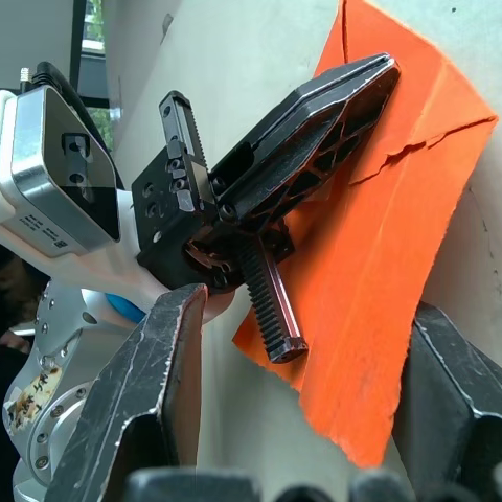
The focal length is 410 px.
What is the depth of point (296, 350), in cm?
13.0
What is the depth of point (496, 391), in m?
0.063
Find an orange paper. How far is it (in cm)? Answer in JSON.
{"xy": [368, 241], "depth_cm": 9.7}
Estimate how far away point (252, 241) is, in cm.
15.1
